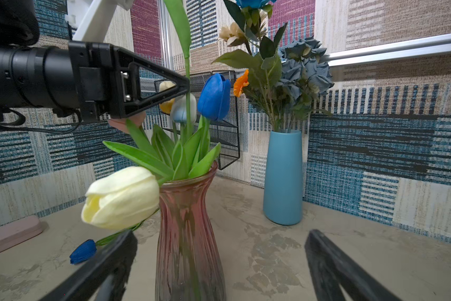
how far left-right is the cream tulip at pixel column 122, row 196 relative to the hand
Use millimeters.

The lateral move that lines the hand up with the cream tulip at pixel column 122, row 196 is 55mm left.

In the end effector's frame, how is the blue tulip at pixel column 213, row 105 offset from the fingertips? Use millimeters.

In the end effector's own frame, reaching the blue tulip at pixel column 213, row 105 takes a move of 5mm left, 38mm up and 110mm forward.

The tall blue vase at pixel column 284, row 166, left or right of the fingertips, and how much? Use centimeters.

To line the gripper up with the tall blue vase at pixel column 284, row 166, it needs to move 15.2cm right.

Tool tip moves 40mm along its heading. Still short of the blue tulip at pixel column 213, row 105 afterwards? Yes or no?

Yes.

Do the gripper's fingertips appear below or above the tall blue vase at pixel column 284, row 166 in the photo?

The gripper's fingertips appear below the tall blue vase at pixel column 284, row 166 in the photo.

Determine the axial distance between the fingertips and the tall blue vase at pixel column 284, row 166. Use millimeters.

In the pointing direction, the distance still to close between the jaws and the tall blue vase at pixel column 284, row 166 is 282mm.

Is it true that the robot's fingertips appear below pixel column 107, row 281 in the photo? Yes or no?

No.

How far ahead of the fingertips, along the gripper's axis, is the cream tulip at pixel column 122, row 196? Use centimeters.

For the fingertips to be even with the cream tulip at pixel column 122, row 196, the arm must advance 1.7cm.

